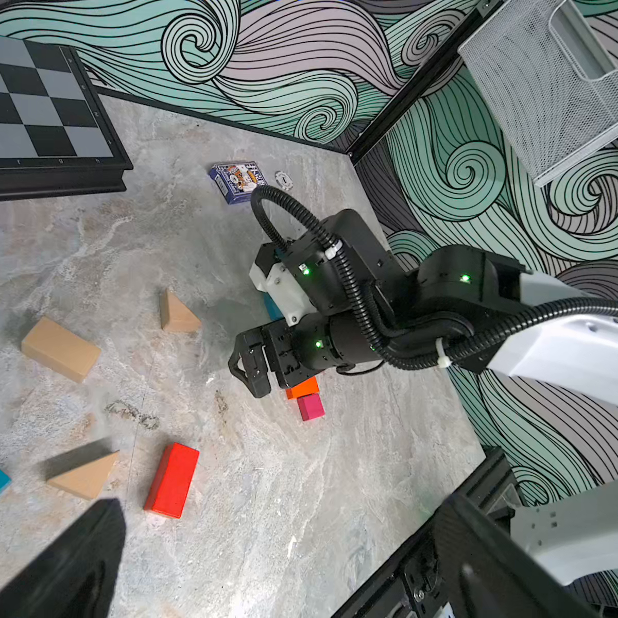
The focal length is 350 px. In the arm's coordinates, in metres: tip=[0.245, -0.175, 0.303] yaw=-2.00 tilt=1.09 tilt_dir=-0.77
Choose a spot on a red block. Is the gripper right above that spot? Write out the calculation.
Red block: at (172, 479)
Spot straight below the gripper: (102, 523)
Gap right in the image ≈ 0.050 m
Gap up in the image ≈ 0.034 m
Image right, in the arm's axes = (cos(yaw), sin(yaw)) = (cos(-2.00), sin(-2.00)) = (-0.416, -0.909)
Image up, in the arm's axes = (-sin(yaw), cos(yaw)) = (0.909, -0.416)
Move = gap right × image right + gap up × image up = 0.050 × (-0.416, -0.909) + 0.034 × (0.909, -0.416) = (0.010, -0.060) m
Goal = tip + move = (0.245, -0.175) + (0.010, -0.060) = (0.255, -0.235) m
Distance to move = √(0.010² + (-0.060)²) = 0.061 m
Lined up (within 0.02 m)? 0.061 ≥ 0.02, so no
